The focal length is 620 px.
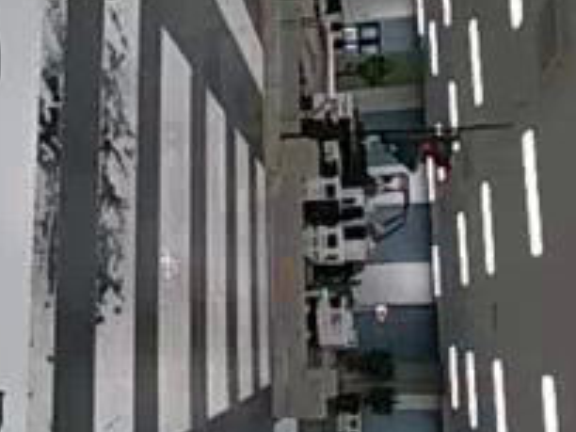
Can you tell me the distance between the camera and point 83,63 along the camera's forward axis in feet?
7.798

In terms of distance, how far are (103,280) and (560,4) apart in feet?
15.356

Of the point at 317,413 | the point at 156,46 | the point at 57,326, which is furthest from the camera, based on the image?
the point at 317,413

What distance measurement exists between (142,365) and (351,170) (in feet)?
25.928

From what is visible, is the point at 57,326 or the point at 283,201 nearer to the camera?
the point at 57,326

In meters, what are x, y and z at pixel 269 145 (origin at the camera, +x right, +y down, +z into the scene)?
(-0.220, -0.759, 6.649)

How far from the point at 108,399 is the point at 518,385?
6.109 metres

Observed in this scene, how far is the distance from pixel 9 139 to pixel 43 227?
1.571 m

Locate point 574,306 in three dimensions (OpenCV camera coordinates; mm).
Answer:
(2343, 751, 5305)

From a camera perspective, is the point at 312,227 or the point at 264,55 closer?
the point at 264,55

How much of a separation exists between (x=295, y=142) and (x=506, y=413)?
4.365 meters

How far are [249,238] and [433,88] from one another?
30.522 feet

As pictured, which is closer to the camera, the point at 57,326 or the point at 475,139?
the point at 57,326

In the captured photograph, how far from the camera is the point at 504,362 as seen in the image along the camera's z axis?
816.7 centimetres

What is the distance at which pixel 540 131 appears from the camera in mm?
6168

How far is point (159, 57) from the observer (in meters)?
3.308

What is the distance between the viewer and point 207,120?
14.040 ft

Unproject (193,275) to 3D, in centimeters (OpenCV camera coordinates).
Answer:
(-59.0, 36.4, 372.5)

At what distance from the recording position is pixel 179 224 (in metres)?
3.512

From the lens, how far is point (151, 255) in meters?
3.023

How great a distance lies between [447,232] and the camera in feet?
42.078

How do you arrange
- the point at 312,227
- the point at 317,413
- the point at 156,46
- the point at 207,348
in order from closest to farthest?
1. the point at 156,46
2. the point at 207,348
3. the point at 317,413
4. the point at 312,227

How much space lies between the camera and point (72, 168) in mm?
2239
